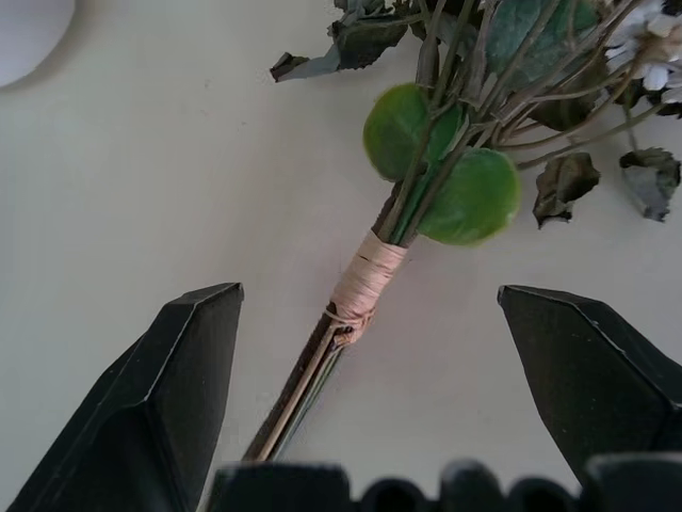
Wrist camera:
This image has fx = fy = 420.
### Please report the distance between the lens and the spot at (417, 404). (in centimetres) Number only.
12.7

### i need the depth for the spot at (275, 227)
(in centimetres) Number only.
14.8

### I'm wondering how far the spot at (275, 227) is from the spot at (417, 404). (in centimetres) Number only.
7.4

### How far is the spot at (572, 105) from where the picture was taken (centimetres)? Number only.
12.9

### how far away is the spot at (294, 266) from the camera in this shot
(in centimetres) Number only.
14.3

### The spot at (442, 285) — depth (centimetres)? Number only.
12.9

### what is distance of the spot at (635, 190) to the camera
(in centimetres) Number only.
13.4

